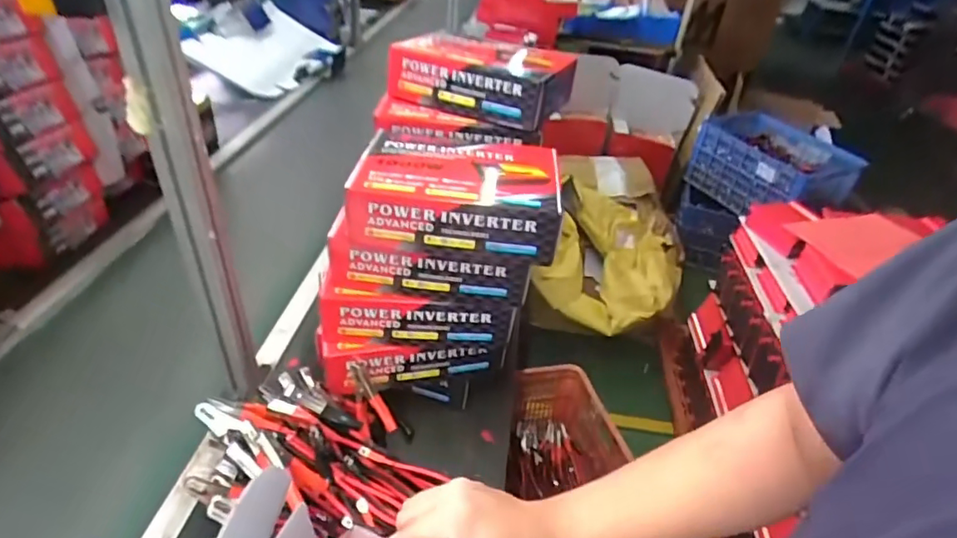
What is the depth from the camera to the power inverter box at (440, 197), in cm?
75.4
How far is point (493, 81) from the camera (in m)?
0.892
